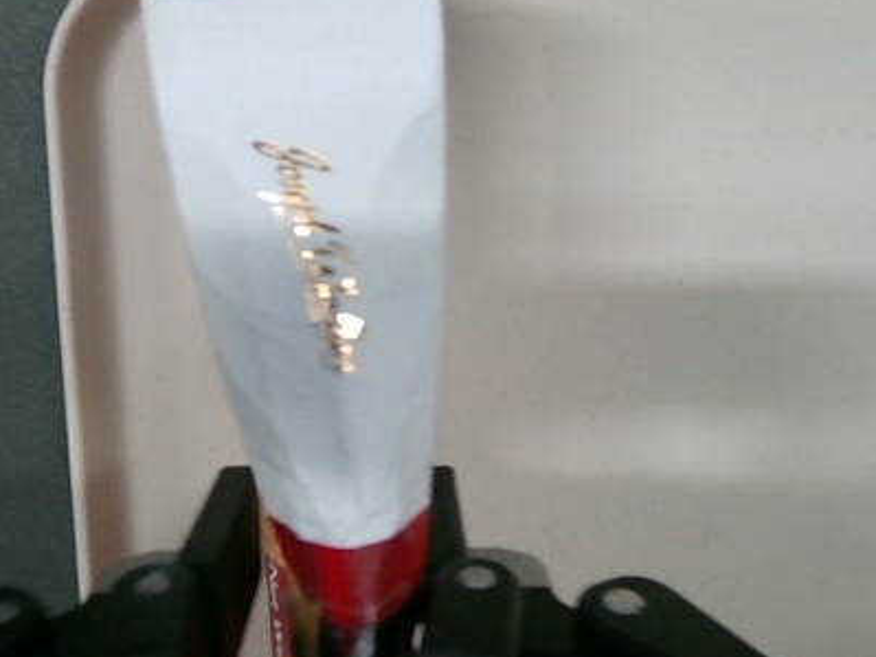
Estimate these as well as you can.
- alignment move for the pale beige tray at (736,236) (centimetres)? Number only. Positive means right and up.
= (9.5, 4.3)
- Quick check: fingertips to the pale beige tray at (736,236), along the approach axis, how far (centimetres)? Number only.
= 4.7
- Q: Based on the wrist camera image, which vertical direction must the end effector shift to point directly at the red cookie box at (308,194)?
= up
